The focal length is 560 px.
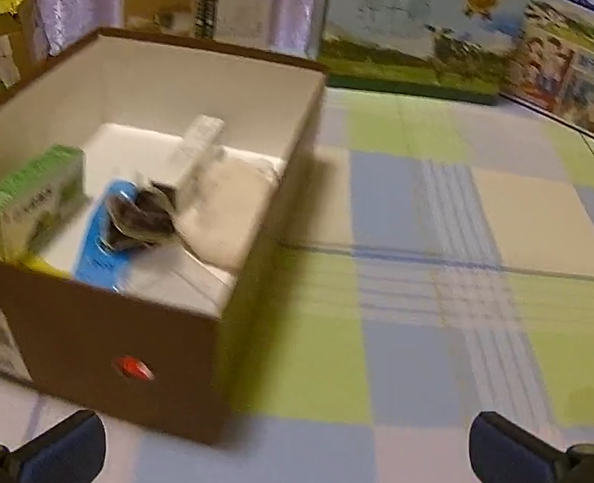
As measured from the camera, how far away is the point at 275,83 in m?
0.511

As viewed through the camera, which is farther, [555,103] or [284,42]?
[284,42]

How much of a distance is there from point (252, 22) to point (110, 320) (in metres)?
0.485

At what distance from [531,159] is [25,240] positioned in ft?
1.872

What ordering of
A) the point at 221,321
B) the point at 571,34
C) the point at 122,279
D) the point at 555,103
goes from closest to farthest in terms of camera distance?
the point at 221,321, the point at 122,279, the point at 571,34, the point at 555,103

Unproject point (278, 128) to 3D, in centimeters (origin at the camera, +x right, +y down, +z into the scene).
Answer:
(-1.7, -11.0, 54.1)

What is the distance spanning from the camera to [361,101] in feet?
2.275

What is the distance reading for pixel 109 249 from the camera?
412 millimetres

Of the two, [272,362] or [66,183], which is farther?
[66,183]

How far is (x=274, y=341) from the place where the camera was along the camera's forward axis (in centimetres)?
38.7

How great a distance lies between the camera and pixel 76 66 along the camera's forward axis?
1.586 feet

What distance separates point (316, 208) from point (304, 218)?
0.072 ft

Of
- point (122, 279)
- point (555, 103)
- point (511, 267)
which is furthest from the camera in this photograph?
point (555, 103)

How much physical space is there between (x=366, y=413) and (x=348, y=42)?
0.485 metres

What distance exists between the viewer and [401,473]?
315mm

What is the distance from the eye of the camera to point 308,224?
1.612 ft

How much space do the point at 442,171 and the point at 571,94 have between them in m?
0.305

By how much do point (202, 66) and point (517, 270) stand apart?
1.152ft

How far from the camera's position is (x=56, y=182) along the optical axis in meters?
0.414

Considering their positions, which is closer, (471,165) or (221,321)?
(221,321)

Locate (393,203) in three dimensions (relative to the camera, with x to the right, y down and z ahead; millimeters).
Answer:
(93, -38, 535)

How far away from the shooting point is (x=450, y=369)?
0.386 m

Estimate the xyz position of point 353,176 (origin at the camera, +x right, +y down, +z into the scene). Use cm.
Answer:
(5.7, -6.6, 56.3)
